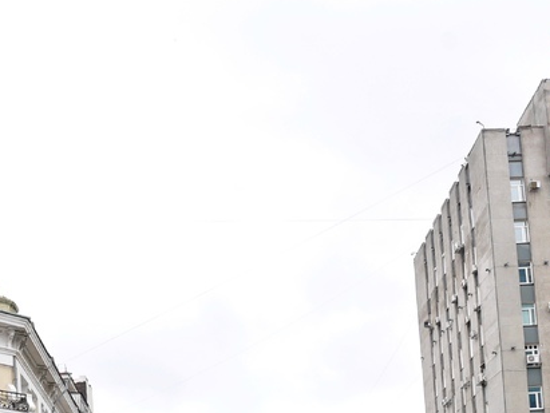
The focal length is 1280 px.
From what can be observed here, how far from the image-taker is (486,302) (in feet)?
258

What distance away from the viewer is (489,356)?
78.5 m

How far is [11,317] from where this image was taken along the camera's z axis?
45889 mm

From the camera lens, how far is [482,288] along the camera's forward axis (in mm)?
79845

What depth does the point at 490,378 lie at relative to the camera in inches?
3081
